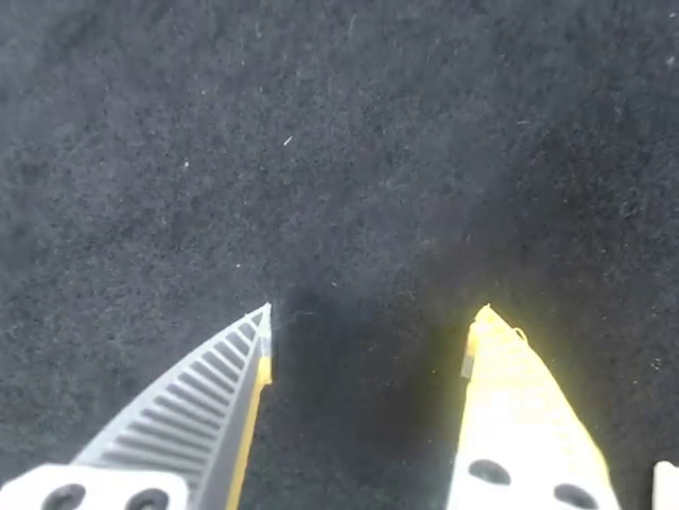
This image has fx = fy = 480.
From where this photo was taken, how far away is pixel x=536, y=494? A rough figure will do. 3 inches.
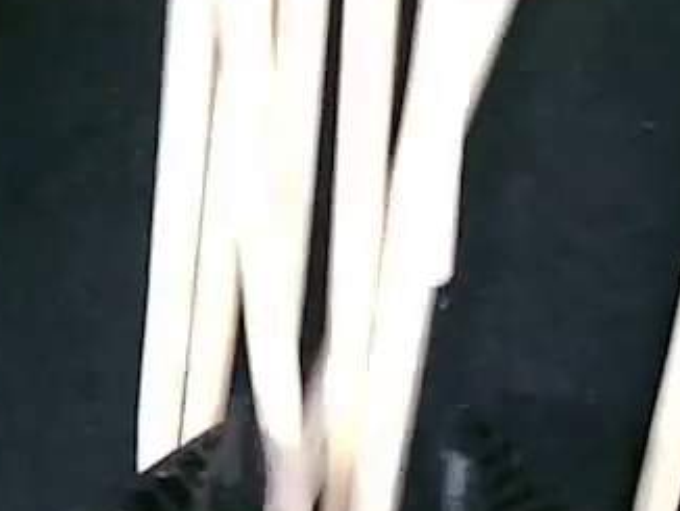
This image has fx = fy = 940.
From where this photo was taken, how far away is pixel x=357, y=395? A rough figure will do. 5 inches.
